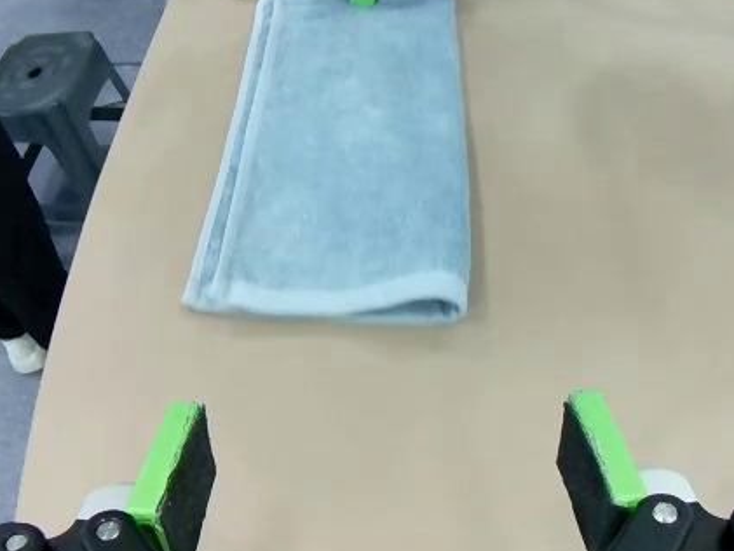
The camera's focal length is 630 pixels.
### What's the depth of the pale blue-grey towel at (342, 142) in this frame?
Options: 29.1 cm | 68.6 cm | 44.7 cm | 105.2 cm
44.7 cm

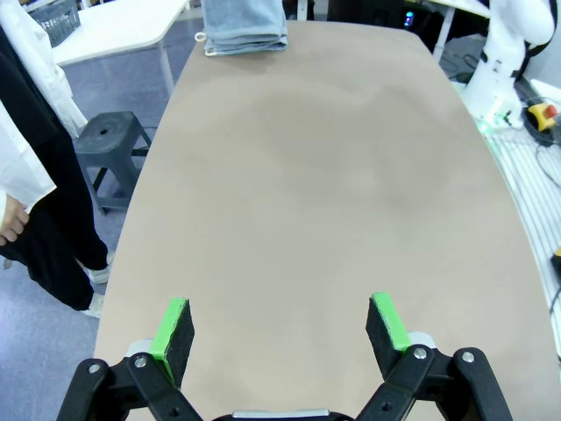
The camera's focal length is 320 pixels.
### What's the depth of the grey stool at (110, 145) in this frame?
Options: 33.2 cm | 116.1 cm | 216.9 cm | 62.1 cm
116.1 cm

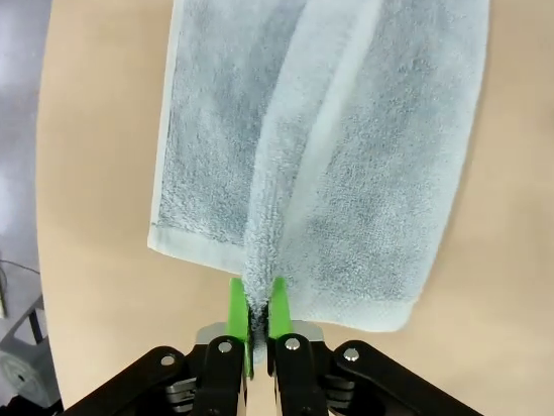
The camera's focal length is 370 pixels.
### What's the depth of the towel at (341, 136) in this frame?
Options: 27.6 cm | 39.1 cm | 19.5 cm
19.5 cm

